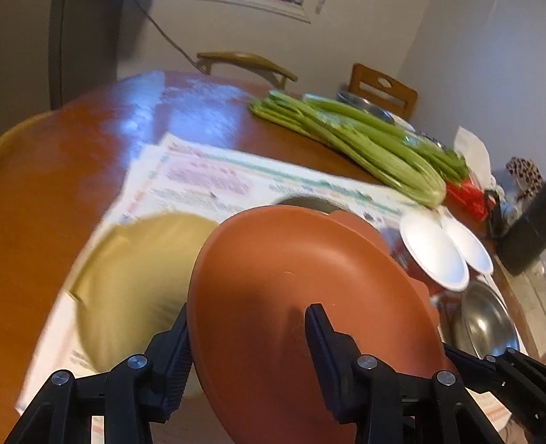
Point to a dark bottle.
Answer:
(540, 220)

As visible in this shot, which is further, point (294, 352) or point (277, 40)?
point (277, 40)

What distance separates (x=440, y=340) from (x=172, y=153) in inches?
13.60

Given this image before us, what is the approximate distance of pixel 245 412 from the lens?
0.085 m

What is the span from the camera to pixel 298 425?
0.092 m

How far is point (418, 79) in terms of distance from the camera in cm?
119.0

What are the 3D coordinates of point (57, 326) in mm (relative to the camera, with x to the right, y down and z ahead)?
(-157, 74, 141)

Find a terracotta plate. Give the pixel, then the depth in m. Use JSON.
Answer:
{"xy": [306, 281], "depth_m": 0.145}

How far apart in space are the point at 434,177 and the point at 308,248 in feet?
1.311

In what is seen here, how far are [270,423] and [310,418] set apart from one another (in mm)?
22

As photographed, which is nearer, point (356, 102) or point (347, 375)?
point (347, 375)

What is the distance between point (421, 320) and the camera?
0.444ft

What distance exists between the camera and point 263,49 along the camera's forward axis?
117.4cm

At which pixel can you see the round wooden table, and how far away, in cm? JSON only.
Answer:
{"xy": [64, 158], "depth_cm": 26.8}

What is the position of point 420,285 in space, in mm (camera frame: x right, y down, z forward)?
(97, 39, 156)

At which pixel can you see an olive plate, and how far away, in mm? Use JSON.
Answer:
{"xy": [130, 273], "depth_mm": 186}

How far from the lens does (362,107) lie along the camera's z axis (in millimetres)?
674

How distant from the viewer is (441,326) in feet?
0.845

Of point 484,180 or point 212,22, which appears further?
point 212,22

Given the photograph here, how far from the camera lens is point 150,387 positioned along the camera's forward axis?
0.063 metres

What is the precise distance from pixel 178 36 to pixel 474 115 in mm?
1399
